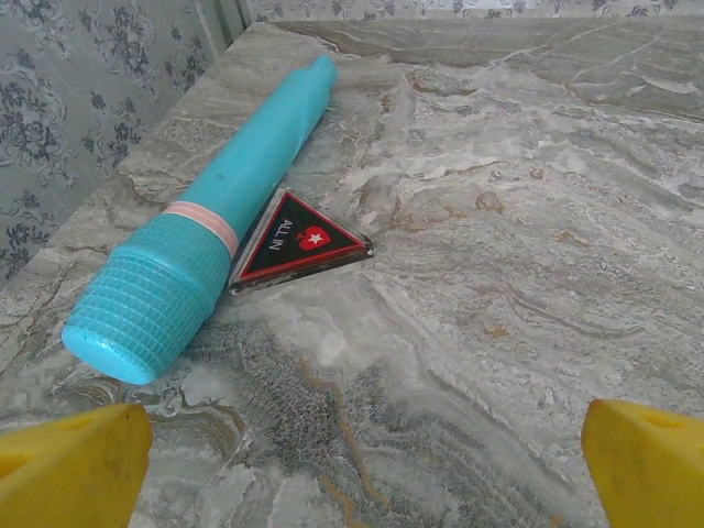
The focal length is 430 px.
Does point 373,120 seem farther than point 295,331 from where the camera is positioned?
Yes

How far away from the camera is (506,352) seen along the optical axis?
16.9 centimetres

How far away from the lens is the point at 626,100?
26.5 cm

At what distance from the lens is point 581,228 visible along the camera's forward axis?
0.205 meters

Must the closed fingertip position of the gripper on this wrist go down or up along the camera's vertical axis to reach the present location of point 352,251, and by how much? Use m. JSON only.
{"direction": "up", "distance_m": 0.041}

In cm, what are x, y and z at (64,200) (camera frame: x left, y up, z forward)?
(20.0, 4.4, 29.9)

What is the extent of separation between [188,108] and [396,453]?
0.294 meters

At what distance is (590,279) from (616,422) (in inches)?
4.73

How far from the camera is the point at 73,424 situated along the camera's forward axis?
8.2 cm

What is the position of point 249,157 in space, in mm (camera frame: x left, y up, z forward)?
(51, 54, 220)

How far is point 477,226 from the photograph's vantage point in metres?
0.213

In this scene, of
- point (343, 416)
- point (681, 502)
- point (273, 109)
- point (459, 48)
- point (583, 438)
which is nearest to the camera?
point (681, 502)

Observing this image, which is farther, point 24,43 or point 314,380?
point 24,43

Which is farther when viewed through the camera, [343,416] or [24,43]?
[24,43]

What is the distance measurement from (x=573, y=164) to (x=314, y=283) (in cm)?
15.6

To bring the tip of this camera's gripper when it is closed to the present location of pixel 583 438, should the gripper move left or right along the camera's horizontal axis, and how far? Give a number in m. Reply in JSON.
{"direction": "right", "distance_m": 0.048}

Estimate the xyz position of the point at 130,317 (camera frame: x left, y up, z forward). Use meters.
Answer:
(0.080, -0.019, 0.156)

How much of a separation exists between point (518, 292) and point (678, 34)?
0.884ft

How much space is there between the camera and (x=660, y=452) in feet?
0.228

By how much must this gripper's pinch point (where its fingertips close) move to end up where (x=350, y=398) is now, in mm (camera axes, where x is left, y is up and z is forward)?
(2, -17, 72)

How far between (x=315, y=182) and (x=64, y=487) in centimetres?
20.1

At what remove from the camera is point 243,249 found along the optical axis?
0.721 ft

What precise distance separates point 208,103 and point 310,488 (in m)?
0.287

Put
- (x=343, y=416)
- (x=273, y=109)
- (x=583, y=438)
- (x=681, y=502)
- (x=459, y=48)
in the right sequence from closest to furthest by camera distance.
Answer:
(x=681, y=502) < (x=583, y=438) < (x=343, y=416) < (x=273, y=109) < (x=459, y=48)

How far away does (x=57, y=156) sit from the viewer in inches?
11.51

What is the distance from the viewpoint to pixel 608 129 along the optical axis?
250mm

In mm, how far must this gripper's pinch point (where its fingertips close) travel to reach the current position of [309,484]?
70
